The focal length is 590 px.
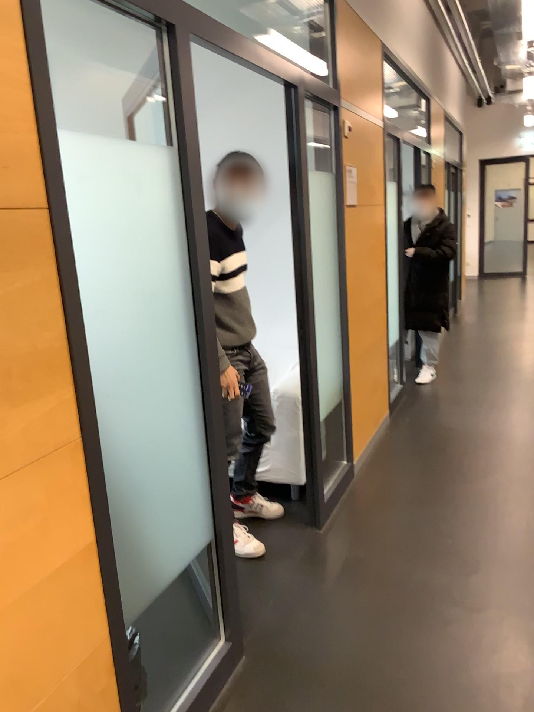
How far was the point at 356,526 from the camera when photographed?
293cm

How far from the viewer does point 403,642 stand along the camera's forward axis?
212cm

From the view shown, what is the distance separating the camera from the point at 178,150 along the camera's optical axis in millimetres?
1701

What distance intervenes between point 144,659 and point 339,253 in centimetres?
223

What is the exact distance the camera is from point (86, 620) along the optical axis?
1367mm

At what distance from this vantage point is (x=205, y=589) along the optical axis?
8.11ft

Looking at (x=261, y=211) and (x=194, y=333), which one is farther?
(x=261, y=211)

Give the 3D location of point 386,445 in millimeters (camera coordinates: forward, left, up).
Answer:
(3949, -807, -647)

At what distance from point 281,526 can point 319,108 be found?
216 centimetres

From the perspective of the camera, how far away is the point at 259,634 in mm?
2203

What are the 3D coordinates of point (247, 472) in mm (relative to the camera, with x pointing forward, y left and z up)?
(3053, 94, -644)

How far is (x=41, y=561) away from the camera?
123cm

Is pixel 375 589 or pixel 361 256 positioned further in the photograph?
pixel 361 256

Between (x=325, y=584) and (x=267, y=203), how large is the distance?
238 cm

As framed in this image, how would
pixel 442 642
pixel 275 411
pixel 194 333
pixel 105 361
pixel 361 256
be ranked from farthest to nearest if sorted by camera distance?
pixel 361 256 → pixel 275 411 → pixel 442 642 → pixel 194 333 → pixel 105 361

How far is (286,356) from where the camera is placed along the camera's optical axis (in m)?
3.95

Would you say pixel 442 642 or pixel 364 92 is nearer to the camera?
pixel 442 642

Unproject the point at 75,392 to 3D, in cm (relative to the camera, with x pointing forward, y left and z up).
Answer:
(131, 42, -10)

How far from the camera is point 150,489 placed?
1.64 m

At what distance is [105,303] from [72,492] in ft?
1.48

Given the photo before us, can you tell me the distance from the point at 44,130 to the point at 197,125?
8.75ft

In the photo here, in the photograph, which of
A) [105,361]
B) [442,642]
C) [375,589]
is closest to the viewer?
[105,361]

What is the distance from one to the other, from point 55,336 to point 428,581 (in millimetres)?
1915
